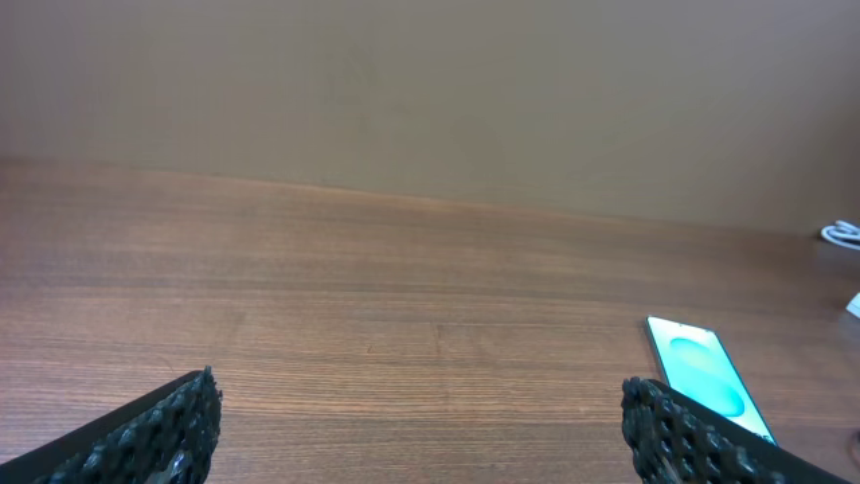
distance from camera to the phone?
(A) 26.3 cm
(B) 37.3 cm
B
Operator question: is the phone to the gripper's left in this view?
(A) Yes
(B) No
B
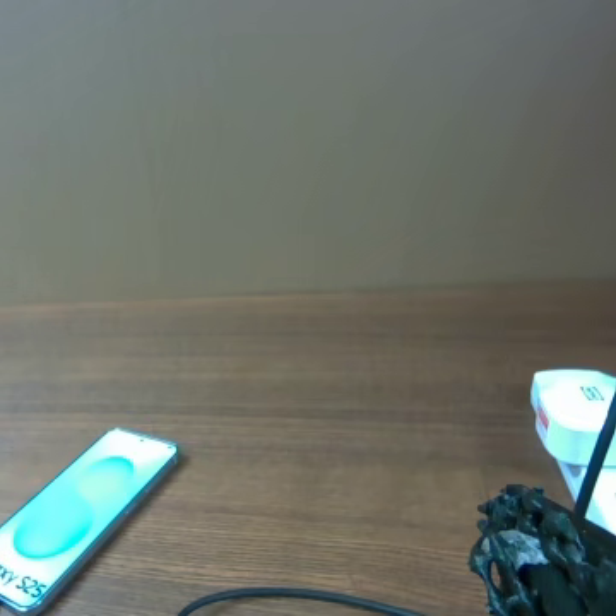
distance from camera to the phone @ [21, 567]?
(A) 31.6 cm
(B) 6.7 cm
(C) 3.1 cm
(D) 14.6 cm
A
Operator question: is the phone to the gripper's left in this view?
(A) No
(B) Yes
B
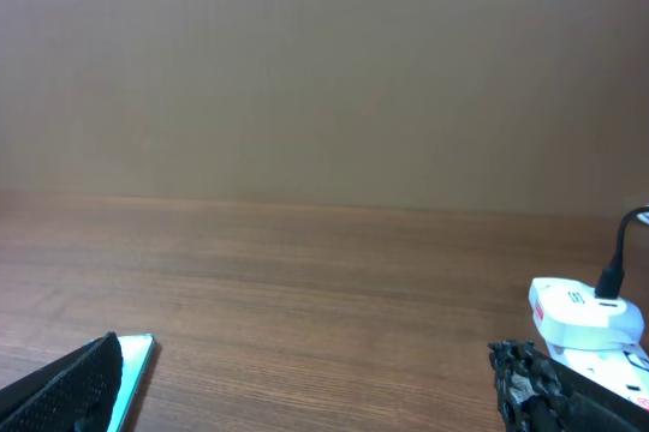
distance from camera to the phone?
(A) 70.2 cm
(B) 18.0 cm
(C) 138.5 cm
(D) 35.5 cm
D
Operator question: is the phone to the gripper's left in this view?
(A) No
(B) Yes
B
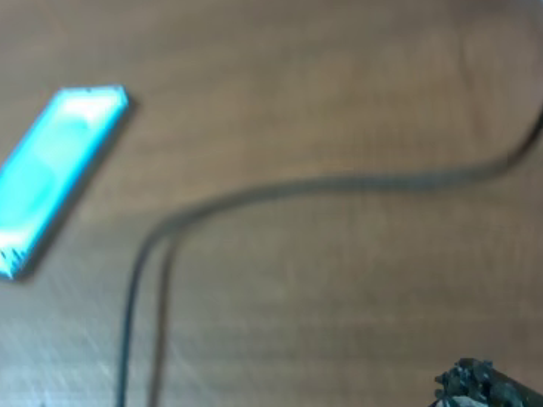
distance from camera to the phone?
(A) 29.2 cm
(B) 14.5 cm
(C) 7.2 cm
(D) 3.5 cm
A
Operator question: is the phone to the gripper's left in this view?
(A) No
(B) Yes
B
